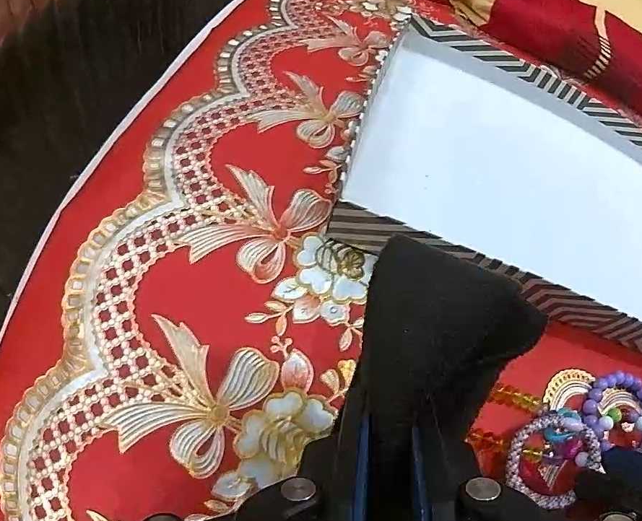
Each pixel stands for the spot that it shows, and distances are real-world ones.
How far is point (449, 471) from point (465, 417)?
0.139 feet

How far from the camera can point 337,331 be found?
0.226m

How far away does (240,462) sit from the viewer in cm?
18.8

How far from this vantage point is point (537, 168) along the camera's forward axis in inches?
12.36

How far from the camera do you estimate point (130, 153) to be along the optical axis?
0.261 m

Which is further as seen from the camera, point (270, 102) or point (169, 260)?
point (270, 102)

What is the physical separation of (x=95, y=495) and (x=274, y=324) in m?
0.125

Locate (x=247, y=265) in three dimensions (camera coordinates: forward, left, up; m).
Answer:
(0.237, 0.039, -0.002)

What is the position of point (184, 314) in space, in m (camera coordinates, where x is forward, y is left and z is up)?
(0.218, 0.070, -0.026)

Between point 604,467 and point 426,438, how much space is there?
0.174 metres

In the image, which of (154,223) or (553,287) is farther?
(154,223)

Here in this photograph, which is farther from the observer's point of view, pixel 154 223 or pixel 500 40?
pixel 500 40

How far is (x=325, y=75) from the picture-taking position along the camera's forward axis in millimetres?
324

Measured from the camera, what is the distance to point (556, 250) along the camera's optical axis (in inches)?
10.90

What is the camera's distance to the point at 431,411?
104mm

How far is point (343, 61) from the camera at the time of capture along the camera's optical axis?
0.337m

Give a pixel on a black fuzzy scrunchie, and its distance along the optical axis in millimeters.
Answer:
[433,325], 123 millimeters

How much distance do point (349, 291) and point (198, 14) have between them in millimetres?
466
